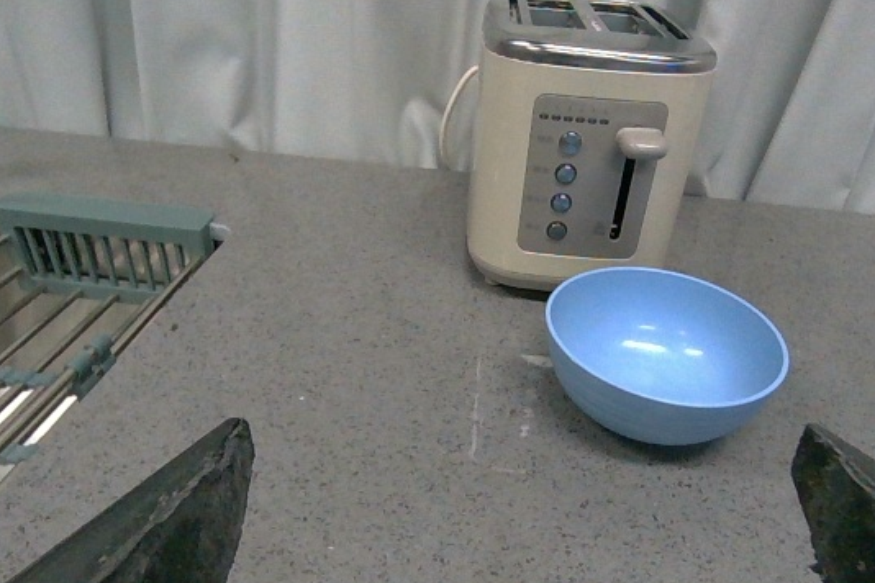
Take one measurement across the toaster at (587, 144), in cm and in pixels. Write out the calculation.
Actual size ≈ 14.5 cm
Opposite edges: (475, 135), (691, 153)
Apparent size = √((691 - 475)² + (153 - 135)²) = 217 px
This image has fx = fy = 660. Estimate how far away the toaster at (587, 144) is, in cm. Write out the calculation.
Distance = focal length · actual size / apparent size = 660 · 14.5 / 217 = 44.1 cm
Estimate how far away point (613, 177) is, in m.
0.434
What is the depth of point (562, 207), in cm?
44.5
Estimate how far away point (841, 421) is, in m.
0.406
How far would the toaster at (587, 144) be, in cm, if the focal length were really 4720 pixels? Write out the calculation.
Distance = focal length · actual size / apparent size = 4720 · 14.5 / 217 = 315.4 cm
